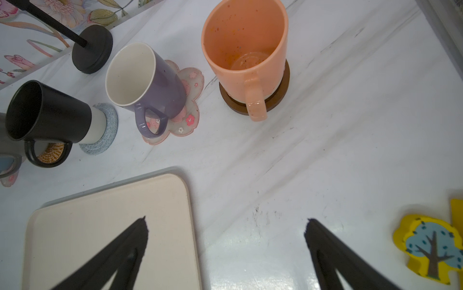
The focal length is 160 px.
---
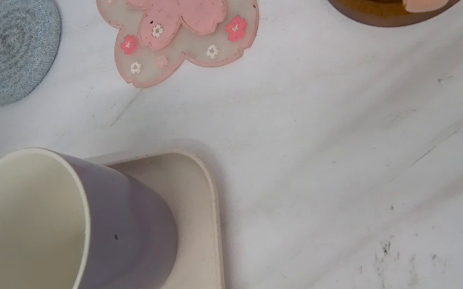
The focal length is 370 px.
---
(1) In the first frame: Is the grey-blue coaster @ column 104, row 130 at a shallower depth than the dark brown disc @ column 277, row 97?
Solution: No
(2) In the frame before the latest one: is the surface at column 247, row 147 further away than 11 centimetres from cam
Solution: Yes
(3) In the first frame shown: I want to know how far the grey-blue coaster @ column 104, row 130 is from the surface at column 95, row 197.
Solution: Roughly 12.1 centimetres in a straight line.
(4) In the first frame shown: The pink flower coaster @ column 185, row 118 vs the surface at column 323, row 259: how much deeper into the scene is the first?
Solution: Roughly 20.3 centimetres farther from the camera.
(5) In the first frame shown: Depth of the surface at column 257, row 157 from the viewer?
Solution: Approximately 23.8 centimetres.
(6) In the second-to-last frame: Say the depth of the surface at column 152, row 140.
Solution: It's about 29.8 centimetres away.
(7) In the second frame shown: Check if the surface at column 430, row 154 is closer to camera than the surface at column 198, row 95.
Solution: Yes
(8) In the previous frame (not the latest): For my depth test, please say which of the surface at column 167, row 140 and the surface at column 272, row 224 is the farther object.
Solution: The surface at column 167, row 140 is the more distant one.
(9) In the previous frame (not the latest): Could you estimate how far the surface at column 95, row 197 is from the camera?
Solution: Depth: 31.0 centimetres.
